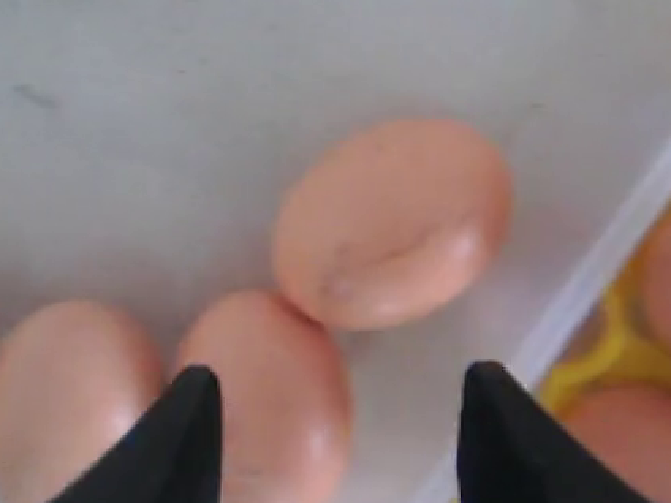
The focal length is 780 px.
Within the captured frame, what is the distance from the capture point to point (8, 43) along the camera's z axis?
0.592 feet

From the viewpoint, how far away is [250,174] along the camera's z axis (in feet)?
0.630

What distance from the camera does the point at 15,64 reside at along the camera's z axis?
182mm

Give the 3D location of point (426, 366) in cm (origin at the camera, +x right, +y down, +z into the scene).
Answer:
(2.4, 3.0, 20.9)

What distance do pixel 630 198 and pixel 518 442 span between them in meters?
0.122

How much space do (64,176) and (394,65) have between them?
0.085 metres

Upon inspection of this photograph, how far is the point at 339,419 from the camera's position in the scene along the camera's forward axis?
0.175 metres

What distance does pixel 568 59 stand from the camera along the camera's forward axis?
187mm

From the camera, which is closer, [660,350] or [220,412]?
[220,412]

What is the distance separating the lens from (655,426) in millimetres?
157

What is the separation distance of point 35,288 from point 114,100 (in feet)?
0.172

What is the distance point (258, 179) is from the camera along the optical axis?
193mm

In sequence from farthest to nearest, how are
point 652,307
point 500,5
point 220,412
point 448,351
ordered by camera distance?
1. point 448,351
2. point 500,5
3. point 652,307
4. point 220,412

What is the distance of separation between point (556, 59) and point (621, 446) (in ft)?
0.296

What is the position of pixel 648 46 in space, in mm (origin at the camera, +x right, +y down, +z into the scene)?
(76, -50, 186)

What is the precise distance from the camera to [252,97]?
0.187m

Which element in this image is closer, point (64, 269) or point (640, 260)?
point (640, 260)

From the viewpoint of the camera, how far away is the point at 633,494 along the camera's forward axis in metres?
0.083

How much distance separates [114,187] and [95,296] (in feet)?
0.096

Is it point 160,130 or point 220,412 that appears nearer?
point 220,412

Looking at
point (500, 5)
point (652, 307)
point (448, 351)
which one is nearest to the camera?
point (652, 307)

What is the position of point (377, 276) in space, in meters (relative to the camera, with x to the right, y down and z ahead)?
(0.009, 0.005, 0.160)

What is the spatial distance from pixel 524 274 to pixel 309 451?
72mm
